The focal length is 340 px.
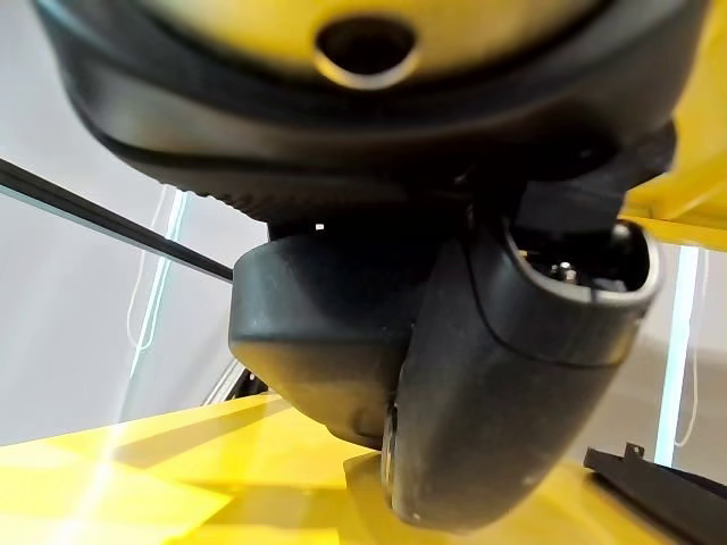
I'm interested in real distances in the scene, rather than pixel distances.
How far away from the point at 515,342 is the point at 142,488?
0.162 m

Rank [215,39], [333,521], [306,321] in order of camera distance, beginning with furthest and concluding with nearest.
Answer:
[333,521], [306,321], [215,39]

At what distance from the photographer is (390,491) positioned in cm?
9.2

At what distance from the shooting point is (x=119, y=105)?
0.053 m

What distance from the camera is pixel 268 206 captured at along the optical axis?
0.248 ft

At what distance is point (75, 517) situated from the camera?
12.1 cm

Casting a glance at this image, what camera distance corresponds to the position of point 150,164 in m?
0.064

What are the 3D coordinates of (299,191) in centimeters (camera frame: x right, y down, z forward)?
(-1.5, -1.8, 6.6)

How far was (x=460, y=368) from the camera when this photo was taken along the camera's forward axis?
6.4 cm

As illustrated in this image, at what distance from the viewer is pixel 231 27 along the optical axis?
0.046m

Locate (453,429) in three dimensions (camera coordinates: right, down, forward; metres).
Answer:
(0.015, 0.029, 0.070)

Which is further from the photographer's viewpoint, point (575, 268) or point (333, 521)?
point (333, 521)

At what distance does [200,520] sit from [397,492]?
0.082m

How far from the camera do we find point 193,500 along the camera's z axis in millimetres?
134

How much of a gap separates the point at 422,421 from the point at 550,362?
0.031 metres

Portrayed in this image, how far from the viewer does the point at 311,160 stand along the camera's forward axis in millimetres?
61

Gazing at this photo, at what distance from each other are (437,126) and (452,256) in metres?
0.022

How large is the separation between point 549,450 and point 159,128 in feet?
0.297

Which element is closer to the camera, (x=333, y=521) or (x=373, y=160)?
(x=373, y=160)

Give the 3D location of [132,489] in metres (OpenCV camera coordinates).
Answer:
(-0.100, 0.082, 0.139)

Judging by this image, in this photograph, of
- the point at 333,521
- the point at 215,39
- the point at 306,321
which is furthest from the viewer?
the point at 333,521

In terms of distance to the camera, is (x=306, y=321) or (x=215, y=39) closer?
(x=215, y=39)
